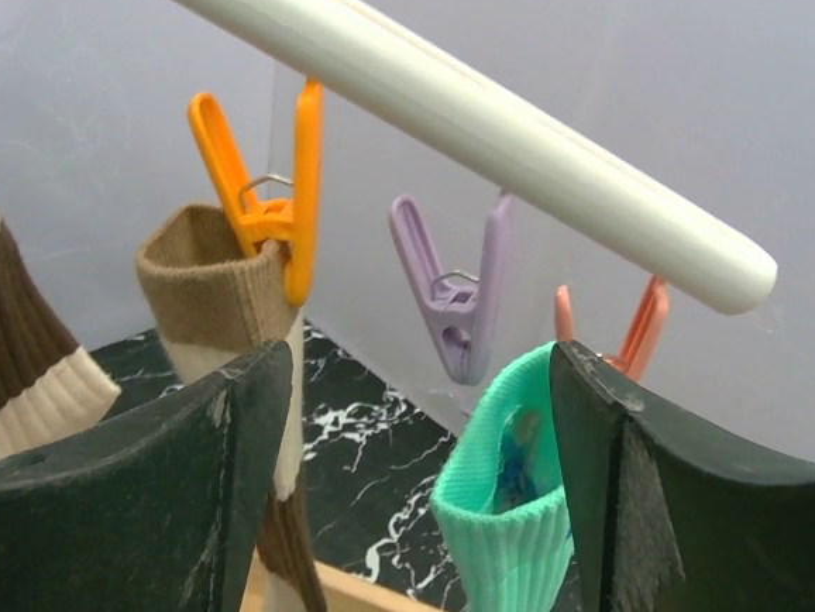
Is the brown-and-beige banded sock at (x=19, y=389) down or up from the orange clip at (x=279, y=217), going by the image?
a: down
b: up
a

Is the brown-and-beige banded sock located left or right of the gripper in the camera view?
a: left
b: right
a

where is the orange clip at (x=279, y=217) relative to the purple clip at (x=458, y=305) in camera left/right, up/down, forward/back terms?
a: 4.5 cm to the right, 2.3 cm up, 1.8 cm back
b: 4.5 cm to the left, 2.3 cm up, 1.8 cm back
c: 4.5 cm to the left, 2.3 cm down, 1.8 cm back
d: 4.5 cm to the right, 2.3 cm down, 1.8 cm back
b

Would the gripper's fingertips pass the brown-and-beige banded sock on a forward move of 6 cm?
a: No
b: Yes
b

